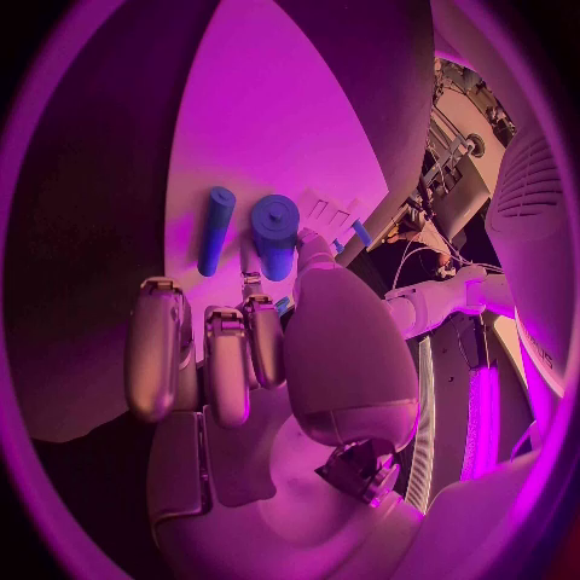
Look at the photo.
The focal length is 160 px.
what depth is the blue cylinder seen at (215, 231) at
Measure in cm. It's roughly 8.1 centimeters from the lens.
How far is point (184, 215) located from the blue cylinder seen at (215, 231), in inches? Looks like 0.8 inches.
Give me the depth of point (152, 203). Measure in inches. Roughly 2.4 inches from the viewpoint.
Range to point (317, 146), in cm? It's about 9.9 centimeters away.
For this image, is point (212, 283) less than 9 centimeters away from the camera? no
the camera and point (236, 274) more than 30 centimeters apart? no
